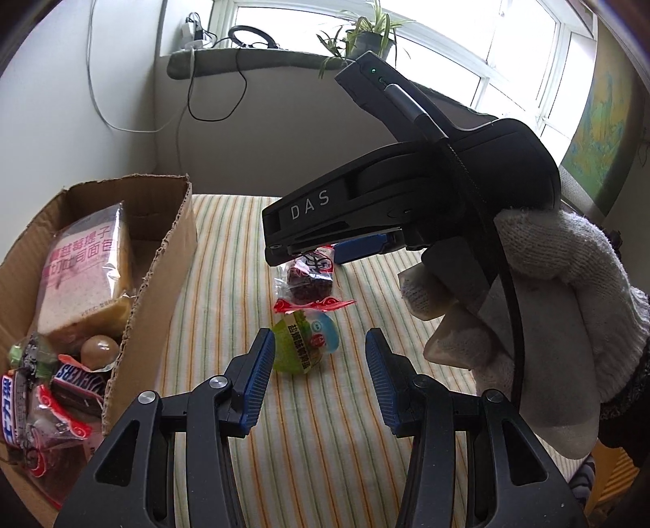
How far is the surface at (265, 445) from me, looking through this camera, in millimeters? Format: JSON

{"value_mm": 112}

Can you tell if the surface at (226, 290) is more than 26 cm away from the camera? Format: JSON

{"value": false}

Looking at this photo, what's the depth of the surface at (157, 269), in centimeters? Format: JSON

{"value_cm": 11.0}

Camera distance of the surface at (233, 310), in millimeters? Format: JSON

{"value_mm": 171}

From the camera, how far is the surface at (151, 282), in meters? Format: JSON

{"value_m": 0.103}

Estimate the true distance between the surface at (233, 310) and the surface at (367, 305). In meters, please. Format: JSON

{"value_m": 0.105}

